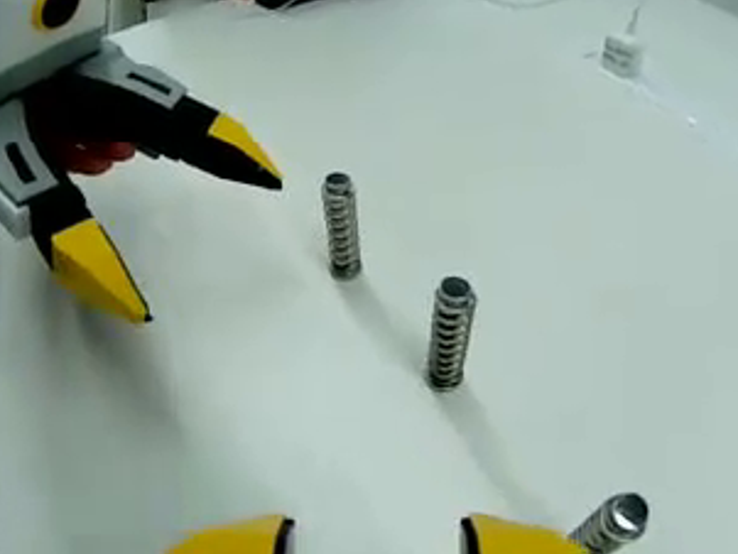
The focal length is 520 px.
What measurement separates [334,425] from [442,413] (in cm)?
4.5

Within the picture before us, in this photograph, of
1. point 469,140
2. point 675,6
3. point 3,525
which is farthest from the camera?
point 675,6

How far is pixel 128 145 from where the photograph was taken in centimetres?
25.7

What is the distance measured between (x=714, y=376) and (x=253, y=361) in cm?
22.3

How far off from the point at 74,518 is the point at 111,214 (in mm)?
208

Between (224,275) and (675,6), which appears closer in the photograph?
(224,275)

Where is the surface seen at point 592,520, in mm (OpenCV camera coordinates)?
(66, 73, 132)

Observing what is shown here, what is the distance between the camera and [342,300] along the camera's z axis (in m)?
0.256

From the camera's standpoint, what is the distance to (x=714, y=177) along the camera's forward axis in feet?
1.062

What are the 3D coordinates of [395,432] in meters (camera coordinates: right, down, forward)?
(0.011, 0.063, 0.203)

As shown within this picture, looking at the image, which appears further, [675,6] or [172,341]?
[675,6]

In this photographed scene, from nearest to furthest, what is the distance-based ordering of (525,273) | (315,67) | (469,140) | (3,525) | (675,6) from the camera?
(3,525)
(525,273)
(469,140)
(315,67)
(675,6)

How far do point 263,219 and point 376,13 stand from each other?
0.409 meters

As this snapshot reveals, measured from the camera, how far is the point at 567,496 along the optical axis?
17.8 cm

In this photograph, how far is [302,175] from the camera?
0.332m

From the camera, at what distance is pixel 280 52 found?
0.498 meters

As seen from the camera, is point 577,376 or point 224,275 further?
point 224,275

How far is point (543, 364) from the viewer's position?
223 mm

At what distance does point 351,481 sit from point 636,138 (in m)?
0.335

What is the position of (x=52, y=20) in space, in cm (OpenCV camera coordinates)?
(-14.3, -11.5, 18.0)

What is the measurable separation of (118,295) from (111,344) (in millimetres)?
70

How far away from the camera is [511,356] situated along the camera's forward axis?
227 mm

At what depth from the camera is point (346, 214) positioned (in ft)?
0.785
